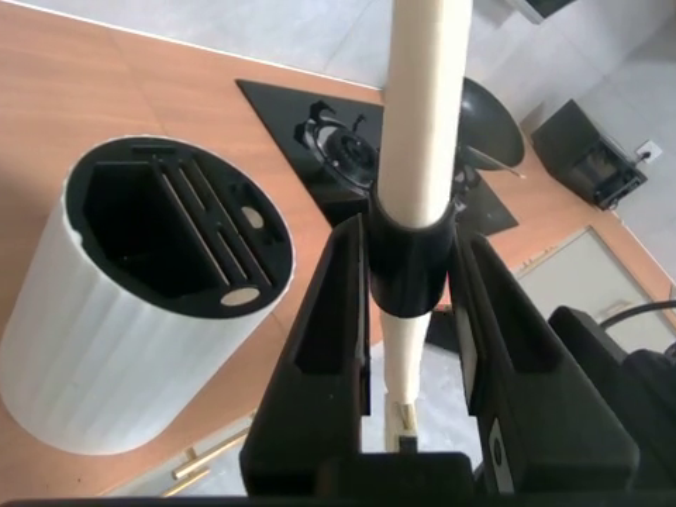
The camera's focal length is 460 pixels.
closest to cam between point 192,371 and point 330,211? Reply in plain English. Looks like point 192,371.
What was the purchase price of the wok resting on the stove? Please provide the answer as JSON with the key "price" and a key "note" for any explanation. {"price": null, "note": "The price of the wok cannot be determined from the photo."}
I'd like to know which is nearer the camera: point 279,241 or point 626,245. Reply in plain English. It looks like point 279,241 is nearer.
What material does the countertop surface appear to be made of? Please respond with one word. Wood
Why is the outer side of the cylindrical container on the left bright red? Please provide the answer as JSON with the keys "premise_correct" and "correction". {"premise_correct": false, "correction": "The outer side of the cylindrical container is white, not bright red."}
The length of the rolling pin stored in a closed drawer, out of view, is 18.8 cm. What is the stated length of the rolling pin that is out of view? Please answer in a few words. It is 18.8 cm.
Of point 635,69 and point 147,169, which one is farther from the camera? Reply in plain English. Point 635,69 is the more distant one.
Camera-to-point 135,404 range? Reply in plain English. About 26.6 centimetres from the camera.
